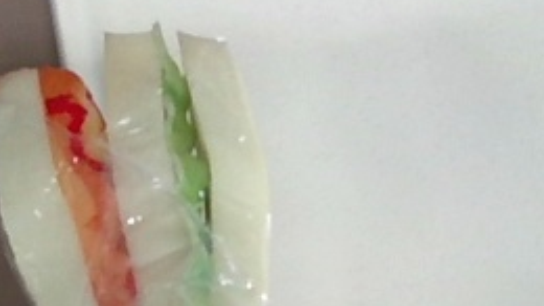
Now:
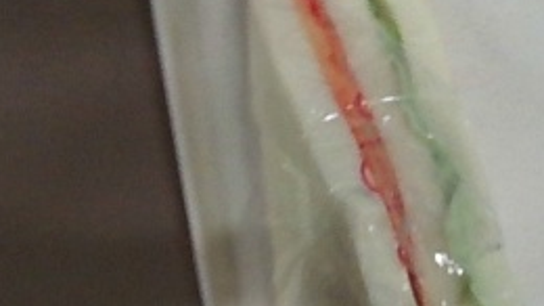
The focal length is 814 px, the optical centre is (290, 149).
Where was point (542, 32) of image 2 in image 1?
[417, 109]
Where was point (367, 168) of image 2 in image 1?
moved
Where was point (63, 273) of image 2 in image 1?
out of view
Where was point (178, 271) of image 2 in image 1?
out of view
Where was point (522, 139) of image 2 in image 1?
[403, 204]
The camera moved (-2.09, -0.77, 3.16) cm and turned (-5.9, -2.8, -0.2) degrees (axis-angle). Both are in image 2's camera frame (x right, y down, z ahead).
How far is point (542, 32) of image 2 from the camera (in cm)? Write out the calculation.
In image 1: (417, 109)
Lens distortion: small
With the camera's turn undone = (417, 109) rotated by (5.9, 2.8, 0.2) degrees = (460, 24)
Shift in x = 460 - 542 = -82 px
Pixels from centre = 460 - 290 = 170 px
Depth = (focal length * move right - pixels from centre * move ahead) / shift = (814 * (-2.09) - 170 * 3.16) / (-82) = (-1701.26 - 537.2) / (-82) = -2238.46 / (-82) = 27.3 cm
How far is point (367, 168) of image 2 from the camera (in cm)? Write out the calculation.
In image 1: it moved, so can't triangulate
Depth by eye ≈ 22.8 cm
